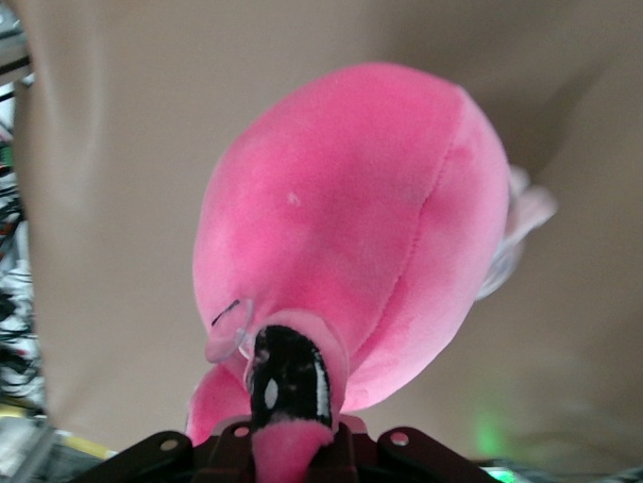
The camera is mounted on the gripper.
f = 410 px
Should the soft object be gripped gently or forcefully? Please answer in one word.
Gently
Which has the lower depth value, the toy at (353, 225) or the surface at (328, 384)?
surface at (328, 384)
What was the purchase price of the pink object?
The photo cannot tell.
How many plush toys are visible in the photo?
One plush toy.
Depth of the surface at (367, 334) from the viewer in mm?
137
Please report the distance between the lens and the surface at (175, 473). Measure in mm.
104
